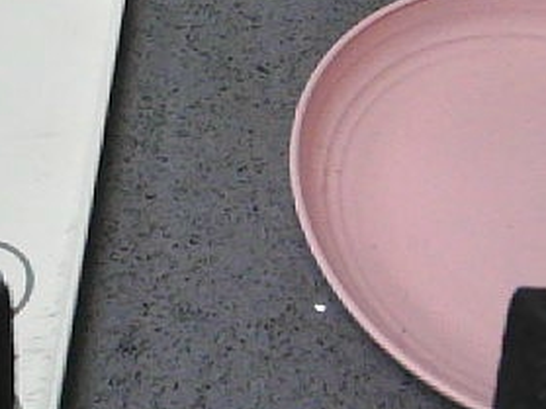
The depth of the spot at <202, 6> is 42.3 cm.
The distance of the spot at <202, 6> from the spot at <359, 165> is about 11.2 cm.
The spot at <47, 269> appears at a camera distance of 33.9 cm.
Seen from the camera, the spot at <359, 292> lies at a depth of 32.8 cm.
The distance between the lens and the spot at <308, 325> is 33.8 cm.
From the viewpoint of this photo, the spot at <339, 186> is 36.0 cm away.
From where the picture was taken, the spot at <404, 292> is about 34.0 cm away.
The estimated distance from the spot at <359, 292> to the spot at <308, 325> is 2.3 cm.
